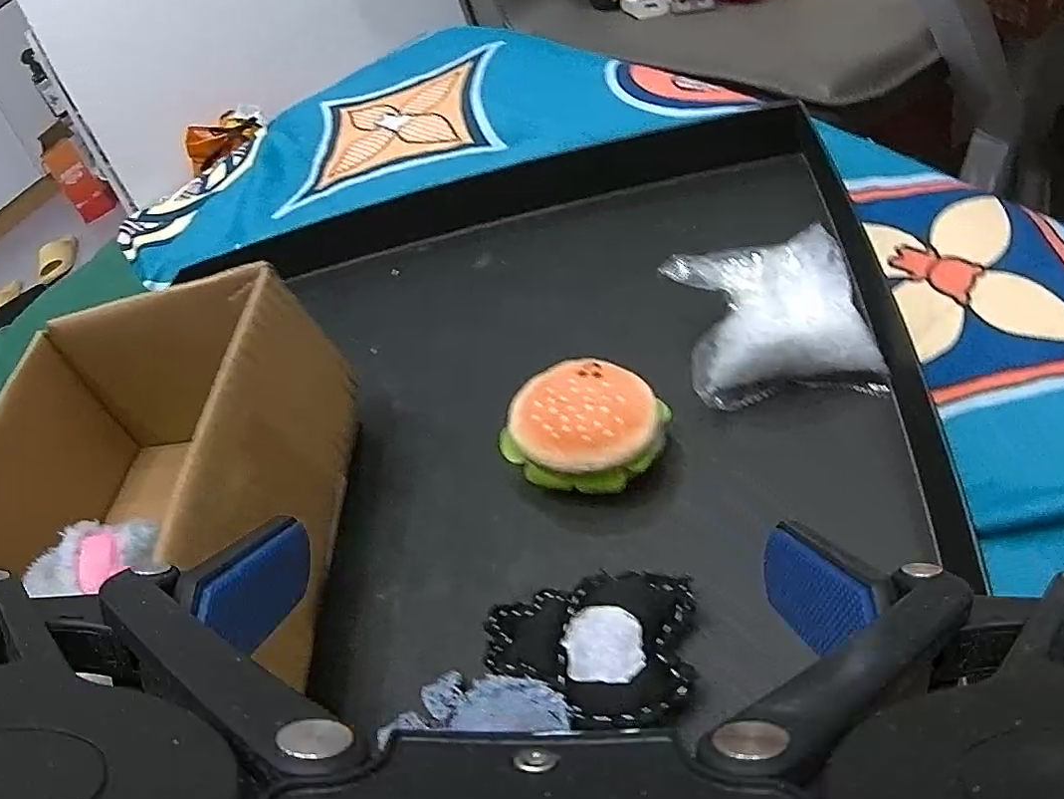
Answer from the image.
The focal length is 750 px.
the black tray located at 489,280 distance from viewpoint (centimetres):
37.6
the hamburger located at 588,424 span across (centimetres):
5.8
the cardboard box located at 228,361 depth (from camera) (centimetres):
24.0
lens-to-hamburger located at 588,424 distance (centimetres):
26.0
